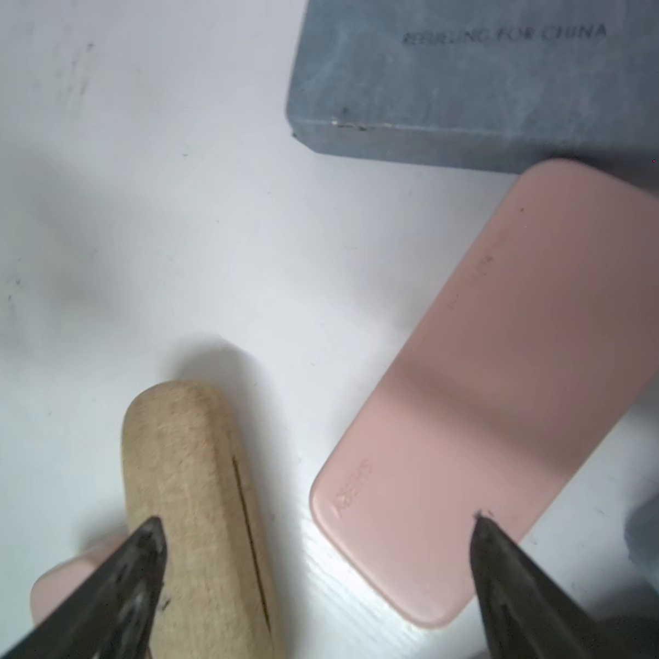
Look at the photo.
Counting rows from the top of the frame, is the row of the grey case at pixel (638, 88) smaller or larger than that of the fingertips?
smaller
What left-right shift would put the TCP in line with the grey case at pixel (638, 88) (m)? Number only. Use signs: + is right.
0.102
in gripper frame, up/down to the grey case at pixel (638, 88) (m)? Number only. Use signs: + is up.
0.099
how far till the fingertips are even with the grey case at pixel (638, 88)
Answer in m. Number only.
0.072
